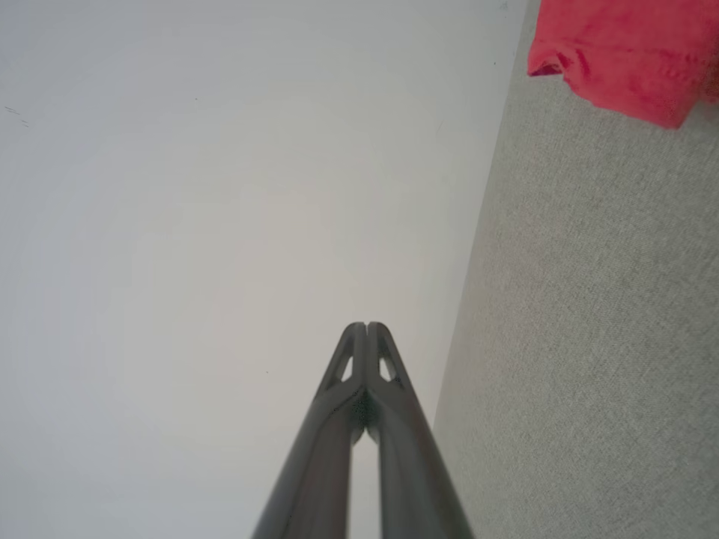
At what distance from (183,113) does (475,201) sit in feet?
1.52

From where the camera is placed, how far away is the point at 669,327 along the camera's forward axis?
146 millimetres

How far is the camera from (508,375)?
291 mm

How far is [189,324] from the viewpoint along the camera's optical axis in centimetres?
71.3

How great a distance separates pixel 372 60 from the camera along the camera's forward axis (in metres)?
0.50

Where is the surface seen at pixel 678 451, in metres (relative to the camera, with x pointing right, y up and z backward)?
(0.126, -0.072, -0.141)

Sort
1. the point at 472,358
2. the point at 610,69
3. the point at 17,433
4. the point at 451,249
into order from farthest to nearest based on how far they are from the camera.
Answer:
1. the point at 17,433
2. the point at 451,249
3. the point at 472,358
4. the point at 610,69

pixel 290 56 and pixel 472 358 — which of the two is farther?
pixel 290 56

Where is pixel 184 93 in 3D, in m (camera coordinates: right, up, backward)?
(-0.247, 0.250, -0.522)

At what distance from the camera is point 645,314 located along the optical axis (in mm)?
158

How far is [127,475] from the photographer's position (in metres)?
0.93

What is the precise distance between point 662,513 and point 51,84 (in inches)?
29.93

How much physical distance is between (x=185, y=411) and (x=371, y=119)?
2.397ft

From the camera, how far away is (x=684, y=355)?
140 millimetres

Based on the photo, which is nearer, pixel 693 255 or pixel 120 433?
pixel 693 255

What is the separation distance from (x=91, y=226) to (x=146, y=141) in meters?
0.19

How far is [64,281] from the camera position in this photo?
2.175 ft

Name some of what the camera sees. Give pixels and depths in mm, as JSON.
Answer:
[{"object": "garment", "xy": [634, 61], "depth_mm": 121}]
